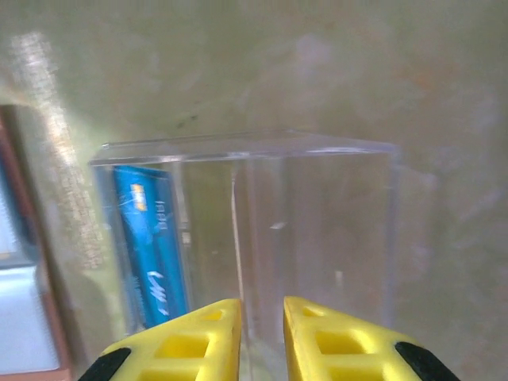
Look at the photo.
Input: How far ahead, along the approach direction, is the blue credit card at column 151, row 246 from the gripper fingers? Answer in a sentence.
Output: The forward offset of the blue credit card at column 151, row 246 from the gripper's fingertips along the gripper's axis is 3.9 centimetres.
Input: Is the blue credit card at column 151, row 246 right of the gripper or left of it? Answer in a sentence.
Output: For alignment with the blue credit card at column 151, row 246, the direction of travel is left.
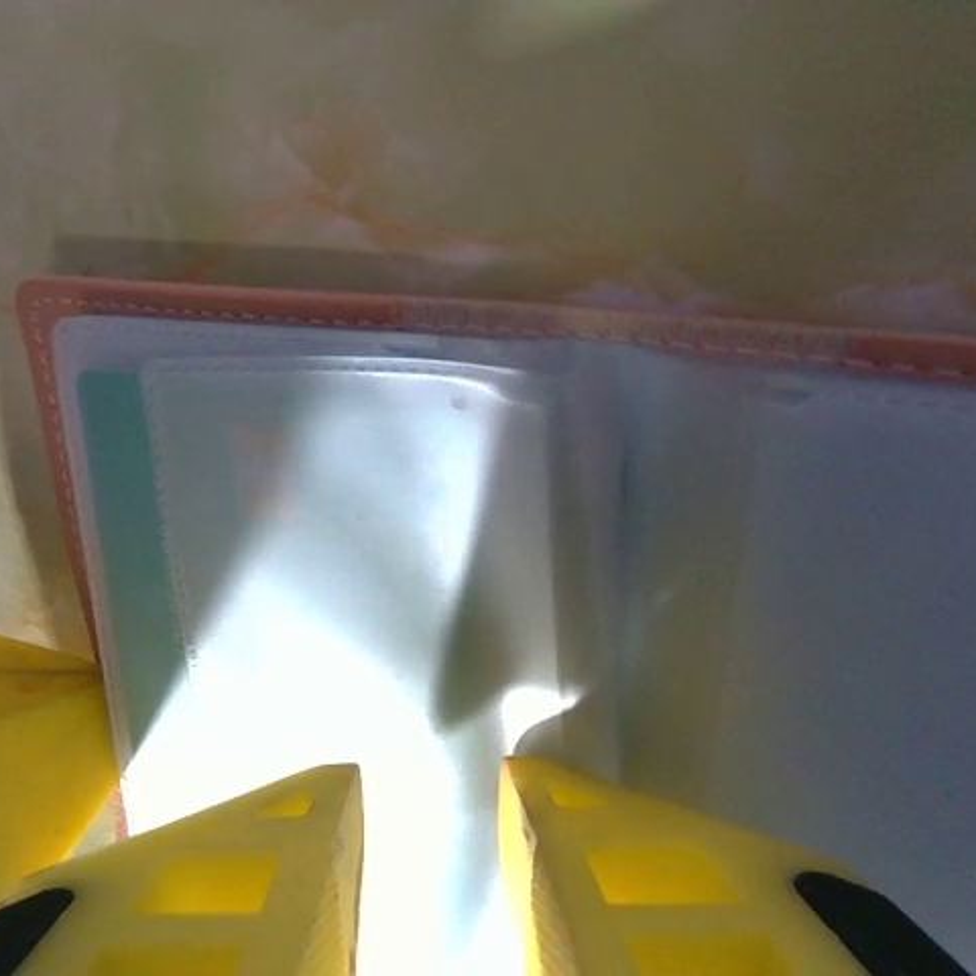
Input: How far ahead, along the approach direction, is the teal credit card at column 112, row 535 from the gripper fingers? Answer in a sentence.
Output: The forward offset of the teal credit card at column 112, row 535 from the gripper's fingertips along the gripper's axis is 2.9 centimetres.
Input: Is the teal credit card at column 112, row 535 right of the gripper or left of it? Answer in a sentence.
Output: For alignment with the teal credit card at column 112, row 535, the direction of travel is left.
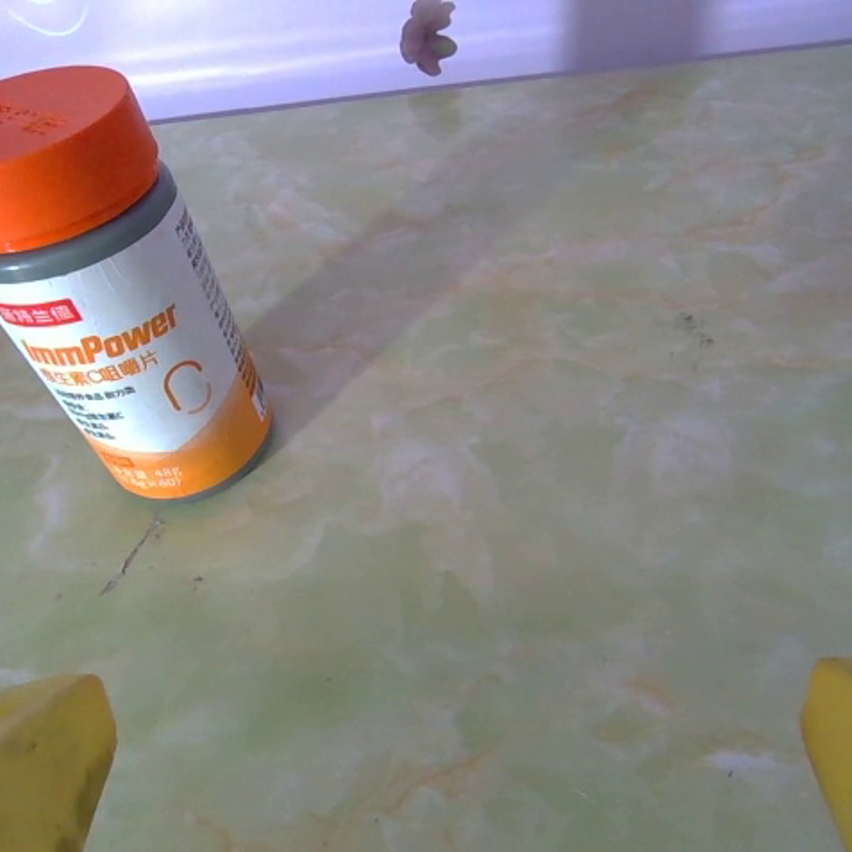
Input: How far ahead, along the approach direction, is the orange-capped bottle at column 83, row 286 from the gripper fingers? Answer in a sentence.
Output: The forward offset of the orange-capped bottle at column 83, row 286 from the gripper's fingertips along the gripper's axis is 8.1 centimetres.
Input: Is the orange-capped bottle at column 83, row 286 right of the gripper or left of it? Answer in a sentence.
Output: For alignment with the orange-capped bottle at column 83, row 286, the direction of travel is left.
